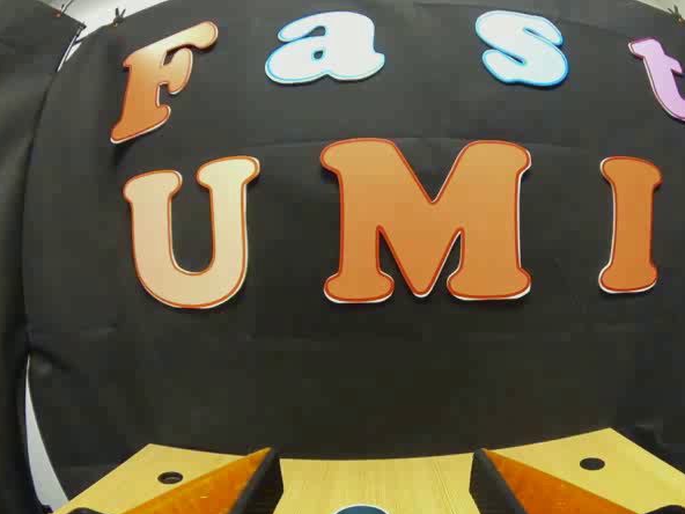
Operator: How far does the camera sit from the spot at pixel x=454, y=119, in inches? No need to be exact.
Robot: Approximately 25in
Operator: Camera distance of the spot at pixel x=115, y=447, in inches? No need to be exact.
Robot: Approximately 26in
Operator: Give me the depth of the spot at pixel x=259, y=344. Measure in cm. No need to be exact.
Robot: Approximately 68cm
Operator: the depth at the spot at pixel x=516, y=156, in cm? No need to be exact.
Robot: Approximately 61cm
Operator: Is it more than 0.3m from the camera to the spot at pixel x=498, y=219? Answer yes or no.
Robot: Yes
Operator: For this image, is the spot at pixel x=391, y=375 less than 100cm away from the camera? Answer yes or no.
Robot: Yes
